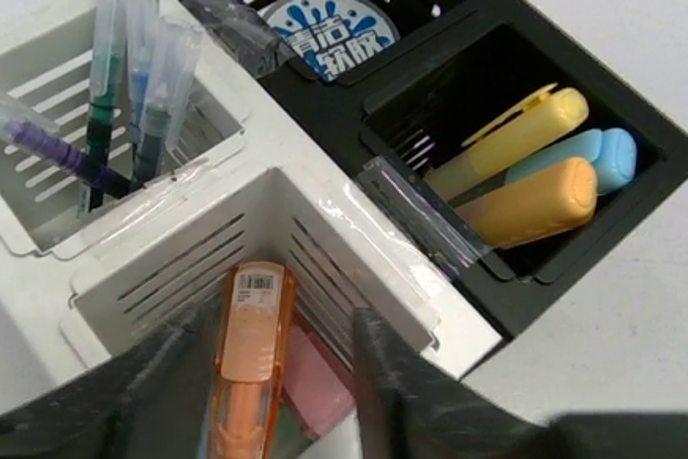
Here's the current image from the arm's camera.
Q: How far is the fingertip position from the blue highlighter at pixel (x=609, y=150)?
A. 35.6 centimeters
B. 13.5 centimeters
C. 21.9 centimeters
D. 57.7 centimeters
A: B
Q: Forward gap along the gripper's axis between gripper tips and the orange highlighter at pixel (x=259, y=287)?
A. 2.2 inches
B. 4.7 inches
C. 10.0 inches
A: A
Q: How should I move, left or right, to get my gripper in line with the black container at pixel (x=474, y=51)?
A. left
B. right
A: B
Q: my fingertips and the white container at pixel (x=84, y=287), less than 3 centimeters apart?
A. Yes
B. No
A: B
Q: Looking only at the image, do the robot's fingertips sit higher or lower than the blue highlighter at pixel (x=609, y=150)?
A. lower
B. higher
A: A
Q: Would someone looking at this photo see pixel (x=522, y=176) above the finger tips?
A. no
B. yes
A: B
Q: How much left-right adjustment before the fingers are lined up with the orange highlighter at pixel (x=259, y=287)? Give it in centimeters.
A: left by 1.1 centimeters
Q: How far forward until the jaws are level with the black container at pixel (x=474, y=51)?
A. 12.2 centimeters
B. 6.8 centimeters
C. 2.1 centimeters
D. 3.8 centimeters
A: A
